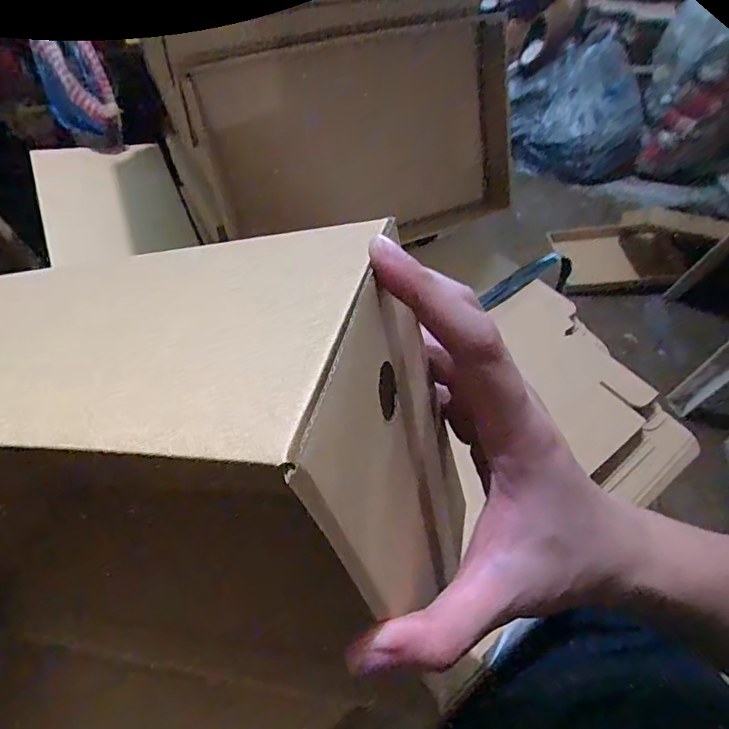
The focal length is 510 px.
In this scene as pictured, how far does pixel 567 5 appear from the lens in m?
1.44

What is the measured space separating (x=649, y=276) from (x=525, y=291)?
3.131 ft

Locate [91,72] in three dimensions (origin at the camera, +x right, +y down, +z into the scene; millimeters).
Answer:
(-436, -467, 820)

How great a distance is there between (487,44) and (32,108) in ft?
2.87

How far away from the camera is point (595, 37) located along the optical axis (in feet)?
4.68

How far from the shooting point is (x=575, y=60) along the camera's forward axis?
4.725 feet

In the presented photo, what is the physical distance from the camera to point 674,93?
4.570ft

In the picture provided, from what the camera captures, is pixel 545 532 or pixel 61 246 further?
pixel 61 246

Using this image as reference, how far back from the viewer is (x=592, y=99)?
57.25 inches

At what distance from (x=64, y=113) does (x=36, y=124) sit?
8.12 inches

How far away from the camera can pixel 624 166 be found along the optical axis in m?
1.58

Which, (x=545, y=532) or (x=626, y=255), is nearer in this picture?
(x=545, y=532)

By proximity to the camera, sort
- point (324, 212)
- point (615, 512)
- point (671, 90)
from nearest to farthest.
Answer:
point (615, 512) < point (324, 212) < point (671, 90)

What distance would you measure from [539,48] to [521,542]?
1694 millimetres

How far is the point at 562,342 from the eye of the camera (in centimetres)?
55.1

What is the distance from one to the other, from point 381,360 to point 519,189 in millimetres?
1596

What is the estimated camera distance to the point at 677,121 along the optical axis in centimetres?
146.5

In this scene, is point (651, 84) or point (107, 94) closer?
point (107, 94)

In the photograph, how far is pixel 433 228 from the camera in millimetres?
641

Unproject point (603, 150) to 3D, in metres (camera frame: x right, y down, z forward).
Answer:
(0.701, -0.626, 1.504)

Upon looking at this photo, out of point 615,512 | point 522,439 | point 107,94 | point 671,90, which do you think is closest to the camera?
point 522,439

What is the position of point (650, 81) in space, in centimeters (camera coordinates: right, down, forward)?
(78.6, -77.8, 141.2)

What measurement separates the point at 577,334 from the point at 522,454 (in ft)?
1.29
